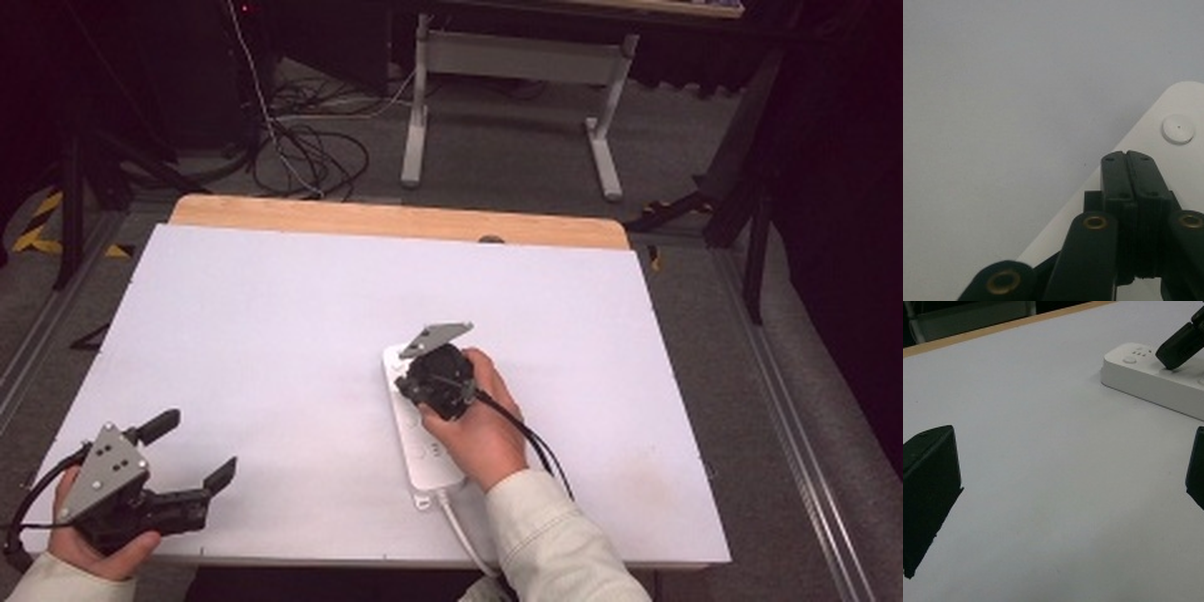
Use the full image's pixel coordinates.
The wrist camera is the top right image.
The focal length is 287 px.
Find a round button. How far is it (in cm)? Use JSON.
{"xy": [1178, 129], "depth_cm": 12.7}
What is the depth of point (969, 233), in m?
0.140
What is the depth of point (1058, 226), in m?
0.111
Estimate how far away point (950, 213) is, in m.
0.144
